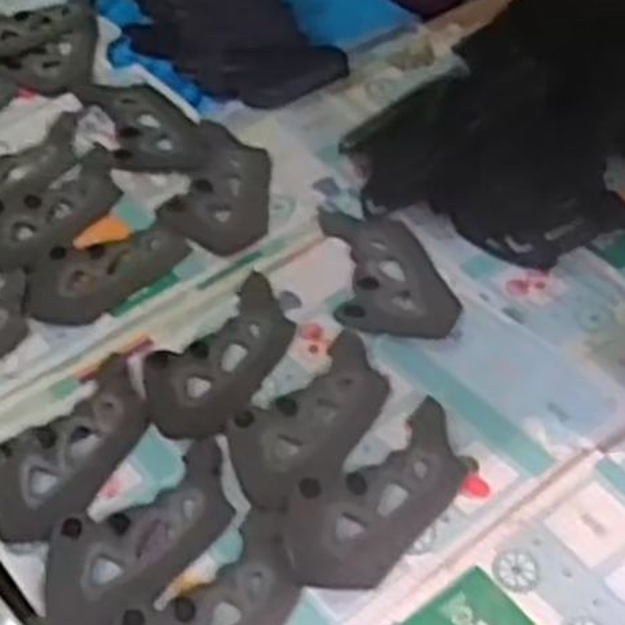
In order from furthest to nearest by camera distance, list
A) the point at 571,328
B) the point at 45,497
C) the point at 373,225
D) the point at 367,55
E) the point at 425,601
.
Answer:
the point at 367,55, the point at 373,225, the point at 571,328, the point at 45,497, the point at 425,601

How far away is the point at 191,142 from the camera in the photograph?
1.371 meters

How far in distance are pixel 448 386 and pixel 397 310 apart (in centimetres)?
11.8

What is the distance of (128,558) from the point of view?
948mm

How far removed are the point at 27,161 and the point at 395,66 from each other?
50.1 cm

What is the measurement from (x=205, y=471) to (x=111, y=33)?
2.666 ft

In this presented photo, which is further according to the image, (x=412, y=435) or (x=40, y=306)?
(x=40, y=306)

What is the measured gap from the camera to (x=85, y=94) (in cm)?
148.0

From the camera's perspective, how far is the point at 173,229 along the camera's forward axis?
126.1cm

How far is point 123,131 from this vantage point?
140.7 centimetres

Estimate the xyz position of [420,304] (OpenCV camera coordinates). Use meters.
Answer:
(0.116, -0.008, 1.141)

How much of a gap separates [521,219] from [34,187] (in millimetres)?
595

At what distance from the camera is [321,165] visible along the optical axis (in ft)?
4.401

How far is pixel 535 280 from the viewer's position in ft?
3.842

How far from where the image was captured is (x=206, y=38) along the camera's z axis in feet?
4.677

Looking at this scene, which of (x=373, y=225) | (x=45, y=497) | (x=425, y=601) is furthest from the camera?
(x=373, y=225)

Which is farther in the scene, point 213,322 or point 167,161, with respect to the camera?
point 167,161

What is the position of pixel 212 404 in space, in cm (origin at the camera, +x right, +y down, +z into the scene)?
(-9.9, 9.2, 106.4)

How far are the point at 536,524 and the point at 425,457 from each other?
0.416ft

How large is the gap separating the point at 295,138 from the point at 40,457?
21.93 inches

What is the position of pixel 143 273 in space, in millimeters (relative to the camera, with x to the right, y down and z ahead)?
(-189, -43, 1217)

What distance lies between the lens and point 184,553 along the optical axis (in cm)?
95.1

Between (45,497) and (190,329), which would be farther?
(190,329)
